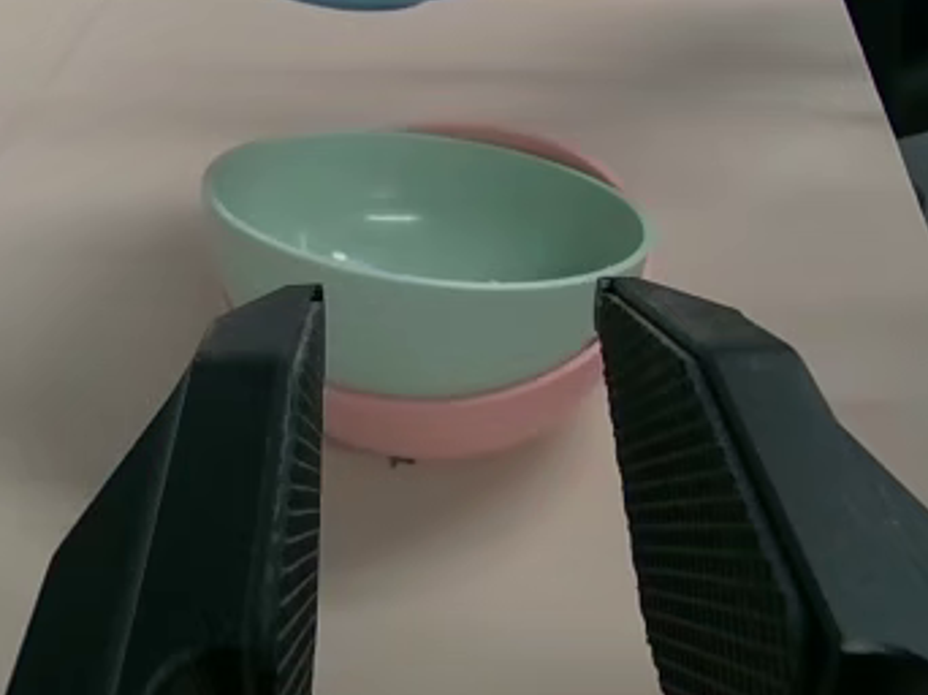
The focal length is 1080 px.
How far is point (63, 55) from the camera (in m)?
0.549
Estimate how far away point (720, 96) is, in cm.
47.1
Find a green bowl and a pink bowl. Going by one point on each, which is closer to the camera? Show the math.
Green bowl: pixel (457, 253), depth ≈ 34.9 cm
Pink bowl: pixel (492, 422), depth ≈ 27.8 cm
Compare the depths: 27.8 < 34.9
Closer to the camera: pink bowl
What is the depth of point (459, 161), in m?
0.352
